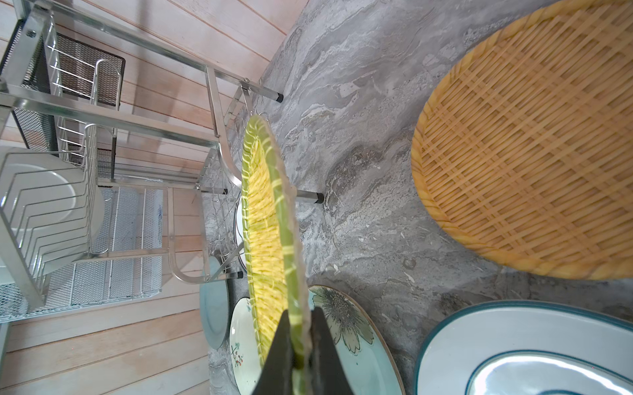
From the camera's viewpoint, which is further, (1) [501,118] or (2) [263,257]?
(1) [501,118]

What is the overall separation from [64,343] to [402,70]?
950 mm

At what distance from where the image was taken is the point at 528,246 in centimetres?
17.5

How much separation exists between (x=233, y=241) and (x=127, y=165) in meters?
0.491

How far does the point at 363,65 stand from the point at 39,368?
3.119 ft

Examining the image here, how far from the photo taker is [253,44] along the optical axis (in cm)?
48.8

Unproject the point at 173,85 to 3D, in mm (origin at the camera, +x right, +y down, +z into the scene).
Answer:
(-360, -262, 531)

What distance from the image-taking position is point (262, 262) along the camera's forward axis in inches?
7.01

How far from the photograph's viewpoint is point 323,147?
14.31 inches

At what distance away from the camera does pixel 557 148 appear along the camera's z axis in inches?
6.86

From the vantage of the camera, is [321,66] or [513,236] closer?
[513,236]

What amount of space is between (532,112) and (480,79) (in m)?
0.048

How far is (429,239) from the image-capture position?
240mm

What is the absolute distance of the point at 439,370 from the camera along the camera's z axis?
0.713 ft

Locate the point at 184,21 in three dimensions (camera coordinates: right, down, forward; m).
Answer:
(-0.263, -0.327, 0.421)

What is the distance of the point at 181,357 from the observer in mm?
699

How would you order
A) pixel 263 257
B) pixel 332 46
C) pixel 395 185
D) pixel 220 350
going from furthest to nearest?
pixel 220 350 → pixel 332 46 → pixel 395 185 → pixel 263 257

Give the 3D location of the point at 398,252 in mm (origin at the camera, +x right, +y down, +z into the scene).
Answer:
(93, 59, 262)

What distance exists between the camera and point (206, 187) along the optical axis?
2.556 feet

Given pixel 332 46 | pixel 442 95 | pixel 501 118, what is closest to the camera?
pixel 501 118

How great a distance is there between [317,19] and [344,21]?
2.87 inches

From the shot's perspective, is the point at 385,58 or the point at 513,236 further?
the point at 385,58

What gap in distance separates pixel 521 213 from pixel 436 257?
0.253ft
